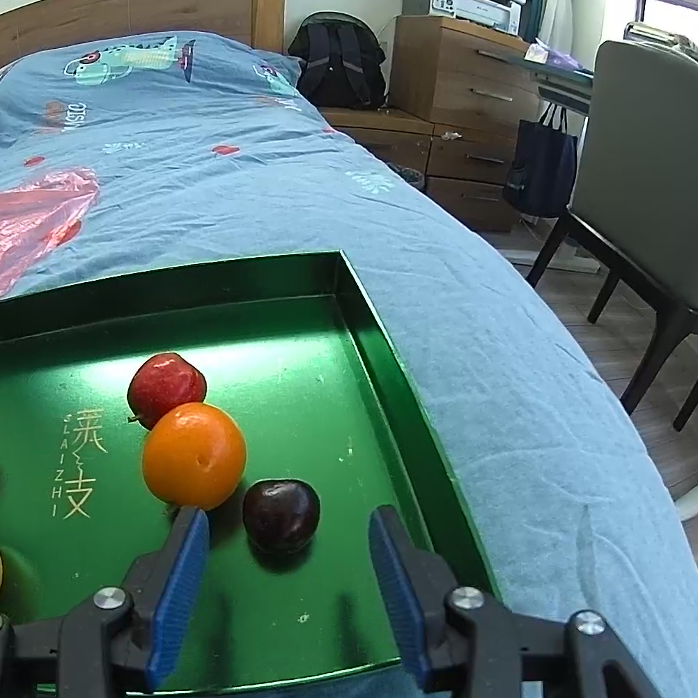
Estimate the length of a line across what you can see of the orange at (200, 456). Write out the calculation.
Actual span: about 3.8 cm
Endpoints: (145, 442), (244, 467)
Apparent span = sqrt((244 - 145)^2 + (467 - 442)^2) = 102 px
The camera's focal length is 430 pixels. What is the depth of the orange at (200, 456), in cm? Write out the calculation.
Distance = focal length * actual span / apparent span = 430 * 3.8 / 102 = 16.0 cm
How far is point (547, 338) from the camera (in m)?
0.25
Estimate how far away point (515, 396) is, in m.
0.20
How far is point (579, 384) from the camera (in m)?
0.22
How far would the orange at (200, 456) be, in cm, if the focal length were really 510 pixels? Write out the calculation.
Distance = focal length * actual span / apparent span = 510 * 3.8 / 102 = 19.0 cm
